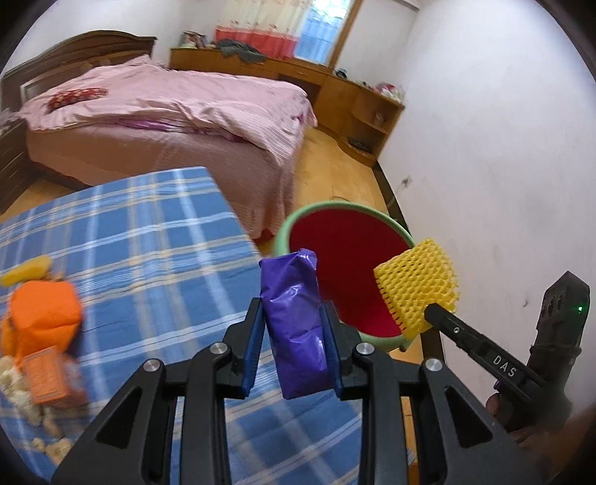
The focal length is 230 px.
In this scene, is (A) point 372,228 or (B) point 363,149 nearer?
(A) point 372,228

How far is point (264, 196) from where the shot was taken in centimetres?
79.7

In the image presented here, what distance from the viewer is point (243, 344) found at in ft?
0.247

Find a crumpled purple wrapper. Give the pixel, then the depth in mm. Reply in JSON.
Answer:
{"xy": [294, 325], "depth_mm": 101}

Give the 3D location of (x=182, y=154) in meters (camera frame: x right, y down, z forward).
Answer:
(-0.406, -0.331, 0.707)

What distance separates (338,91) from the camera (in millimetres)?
2305

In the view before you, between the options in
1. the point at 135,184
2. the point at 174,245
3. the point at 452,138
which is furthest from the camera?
the point at 452,138

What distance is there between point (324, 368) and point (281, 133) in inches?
31.12

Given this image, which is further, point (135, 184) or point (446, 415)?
point (135, 184)

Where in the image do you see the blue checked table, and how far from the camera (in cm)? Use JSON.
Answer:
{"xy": [149, 243], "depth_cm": 24.1}

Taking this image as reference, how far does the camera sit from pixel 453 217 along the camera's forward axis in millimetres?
998

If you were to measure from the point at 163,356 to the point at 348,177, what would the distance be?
2.017 m

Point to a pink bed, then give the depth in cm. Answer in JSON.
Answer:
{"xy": [168, 112], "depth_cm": 66.7}

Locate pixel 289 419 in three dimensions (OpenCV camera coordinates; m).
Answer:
(-0.005, 0.151, 0.160)

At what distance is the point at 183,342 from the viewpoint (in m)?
0.181

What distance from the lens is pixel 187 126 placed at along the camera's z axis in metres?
0.692

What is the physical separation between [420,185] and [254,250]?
57.90 inches

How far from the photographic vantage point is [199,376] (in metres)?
0.057

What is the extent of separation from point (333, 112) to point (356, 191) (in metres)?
1.412

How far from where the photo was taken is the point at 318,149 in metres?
2.228
